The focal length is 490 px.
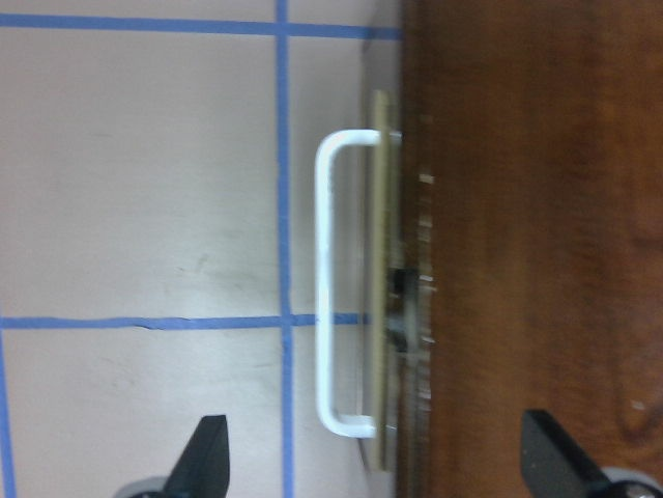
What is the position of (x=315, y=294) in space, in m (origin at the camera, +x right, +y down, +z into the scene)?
(-0.022, 0.040, 0.426)

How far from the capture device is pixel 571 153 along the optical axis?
0.681 ft

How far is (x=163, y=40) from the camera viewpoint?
1.238 feet

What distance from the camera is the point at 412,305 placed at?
8.54 inches

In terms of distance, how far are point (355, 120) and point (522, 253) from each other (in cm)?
23.0

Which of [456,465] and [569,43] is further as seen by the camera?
[456,465]

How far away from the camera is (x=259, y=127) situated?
1.301 feet

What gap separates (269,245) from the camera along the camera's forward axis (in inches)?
16.34

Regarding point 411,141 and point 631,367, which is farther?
point 631,367

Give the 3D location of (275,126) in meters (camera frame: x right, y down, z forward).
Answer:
(-0.053, -0.100, 0.398)

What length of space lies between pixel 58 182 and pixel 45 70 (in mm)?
86

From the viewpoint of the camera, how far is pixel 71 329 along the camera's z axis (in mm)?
411

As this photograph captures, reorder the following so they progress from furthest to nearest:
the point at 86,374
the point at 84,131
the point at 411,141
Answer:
the point at 86,374, the point at 84,131, the point at 411,141

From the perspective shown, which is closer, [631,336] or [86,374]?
[631,336]

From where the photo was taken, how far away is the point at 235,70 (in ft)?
1.269

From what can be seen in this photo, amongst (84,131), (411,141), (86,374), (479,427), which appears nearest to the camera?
(411,141)

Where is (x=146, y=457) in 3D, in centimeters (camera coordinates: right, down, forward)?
(-17.6, 18.9, 43.9)

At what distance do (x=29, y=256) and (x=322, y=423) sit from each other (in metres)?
0.291

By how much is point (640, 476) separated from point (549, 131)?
17.6cm

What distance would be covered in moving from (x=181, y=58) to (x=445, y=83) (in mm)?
258

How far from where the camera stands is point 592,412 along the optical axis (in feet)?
0.753

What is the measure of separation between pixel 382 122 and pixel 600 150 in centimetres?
9.7

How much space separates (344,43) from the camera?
39.0 cm
